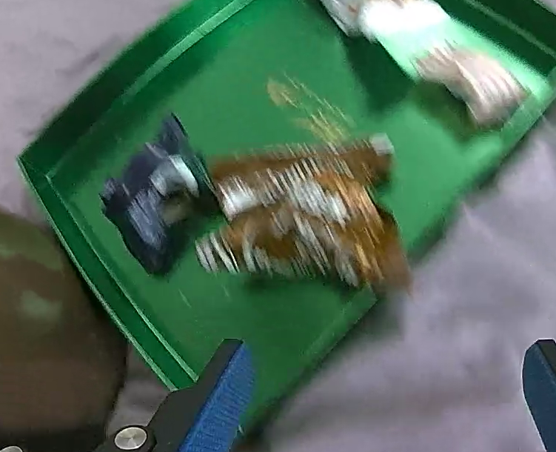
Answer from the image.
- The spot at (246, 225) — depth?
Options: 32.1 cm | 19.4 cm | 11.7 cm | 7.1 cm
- 19.4 cm
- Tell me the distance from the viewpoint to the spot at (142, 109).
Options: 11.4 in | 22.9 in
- 11.4 in
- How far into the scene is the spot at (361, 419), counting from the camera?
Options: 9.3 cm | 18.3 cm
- 18.3 cm
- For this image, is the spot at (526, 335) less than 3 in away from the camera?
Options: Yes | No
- No
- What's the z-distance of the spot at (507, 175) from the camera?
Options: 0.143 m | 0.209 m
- 0.209 m
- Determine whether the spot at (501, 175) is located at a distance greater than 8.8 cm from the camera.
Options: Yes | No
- Yes
